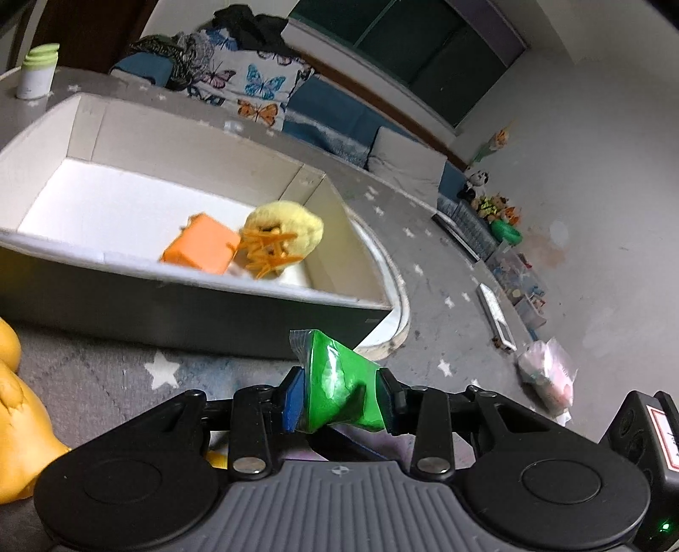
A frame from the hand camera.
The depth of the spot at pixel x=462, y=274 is 0.607 m.
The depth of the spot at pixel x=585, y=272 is 1.652 m.
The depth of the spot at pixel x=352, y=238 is 0.269 m.
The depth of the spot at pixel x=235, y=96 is 1.227 m.
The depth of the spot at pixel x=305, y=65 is 1.350 m.
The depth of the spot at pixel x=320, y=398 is 0.136 m.
